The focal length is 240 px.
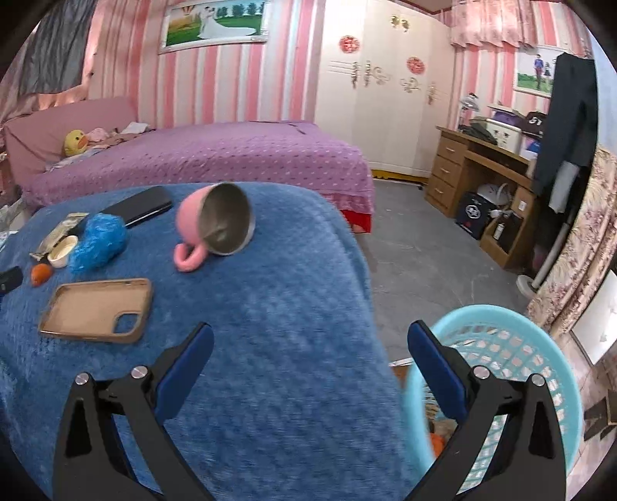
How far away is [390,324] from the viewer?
0.826 m

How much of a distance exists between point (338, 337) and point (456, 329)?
142 millimetres

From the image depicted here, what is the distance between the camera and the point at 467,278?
3.630 ft

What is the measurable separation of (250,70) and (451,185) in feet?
8.076

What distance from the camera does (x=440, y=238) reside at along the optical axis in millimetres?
1457

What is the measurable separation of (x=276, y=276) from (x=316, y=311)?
53 mm

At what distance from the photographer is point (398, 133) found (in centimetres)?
220.0

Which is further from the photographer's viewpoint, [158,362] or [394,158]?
[394,158]

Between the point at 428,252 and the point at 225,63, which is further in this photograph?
the point at 225,63

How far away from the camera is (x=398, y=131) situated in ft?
7.169

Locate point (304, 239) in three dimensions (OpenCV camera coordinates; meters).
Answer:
(-0.005, -0.016, 0.286)

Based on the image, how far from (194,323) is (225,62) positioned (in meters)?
3.010

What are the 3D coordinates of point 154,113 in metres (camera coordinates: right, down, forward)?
(-1.922, -1.731, 2.096)

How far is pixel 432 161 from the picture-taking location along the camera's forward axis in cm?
240.6

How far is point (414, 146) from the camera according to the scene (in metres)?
2.289

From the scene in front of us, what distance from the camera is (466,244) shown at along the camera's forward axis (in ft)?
4.710

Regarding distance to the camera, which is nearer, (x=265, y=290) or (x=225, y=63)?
(x=265, y=290)
